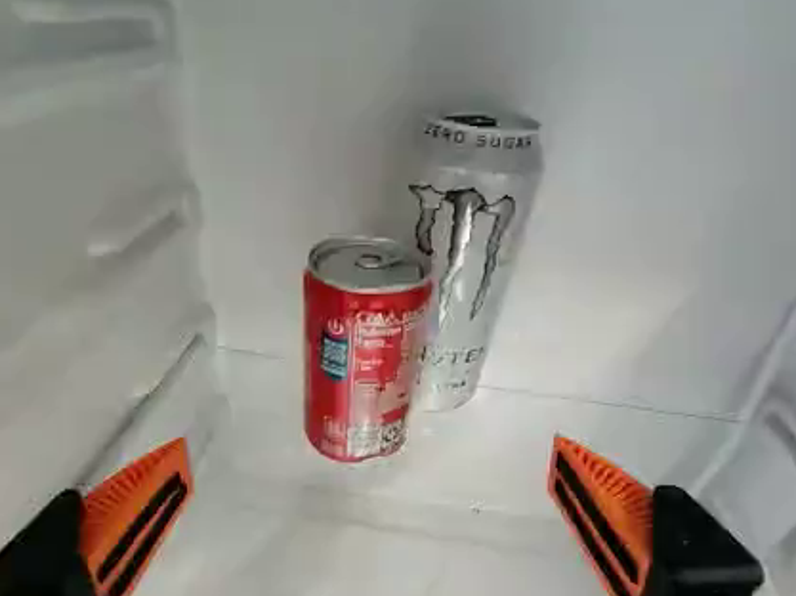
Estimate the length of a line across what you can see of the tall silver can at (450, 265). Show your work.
Actual size ≈ 13.5 cm
Endpoints: (418, 388), (492, 113)
Size in pixels = √((492 − 418)² + (388 − 113)²) = 285 px
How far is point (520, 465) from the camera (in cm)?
35.7
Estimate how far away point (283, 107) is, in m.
0.238
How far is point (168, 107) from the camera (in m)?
0.233
